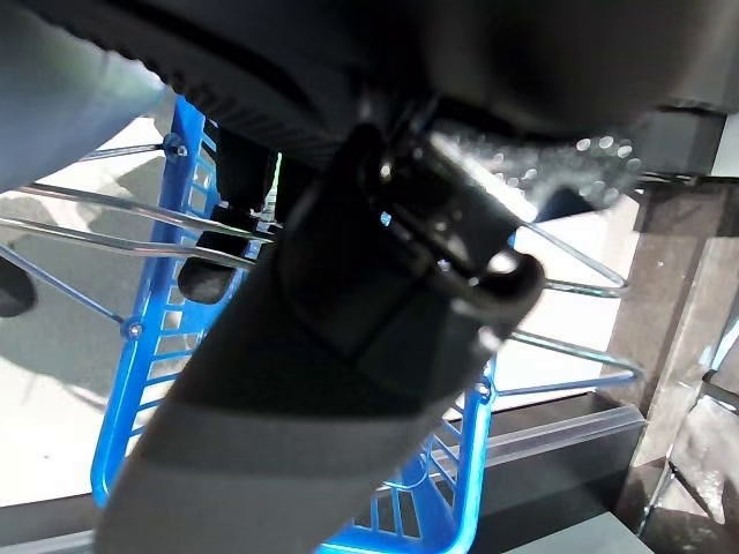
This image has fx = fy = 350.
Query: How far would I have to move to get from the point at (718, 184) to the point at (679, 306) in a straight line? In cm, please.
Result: About 25.7 cm
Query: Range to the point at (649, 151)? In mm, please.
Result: About 549 mm
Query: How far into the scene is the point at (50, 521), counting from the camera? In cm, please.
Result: About 49.8 cm
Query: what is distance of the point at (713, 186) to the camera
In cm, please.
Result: About 67.6 cm
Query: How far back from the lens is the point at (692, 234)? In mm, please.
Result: About 715 mm
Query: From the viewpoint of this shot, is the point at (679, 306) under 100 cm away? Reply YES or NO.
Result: YES
